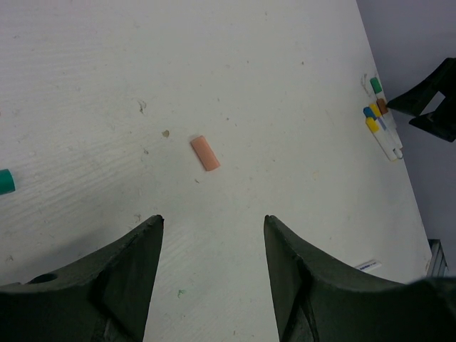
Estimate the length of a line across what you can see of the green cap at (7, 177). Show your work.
True size ≈ 1.2 cm
Edges: (7, 169), (7, 192)
Size in pixels = 192 − 169 = 23 px
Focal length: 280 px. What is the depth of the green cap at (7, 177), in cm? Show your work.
Distance = focal length × true size / size in pixels = 280 × 1.2 / 23 = 14.6 cm
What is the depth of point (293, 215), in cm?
32.0
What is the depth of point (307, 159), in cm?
35.4
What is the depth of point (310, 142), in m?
0.364
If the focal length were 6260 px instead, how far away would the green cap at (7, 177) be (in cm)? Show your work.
Distance = focal length × true size / size in pixels = 6260 × 1.2 / 23 = 326.6 cm
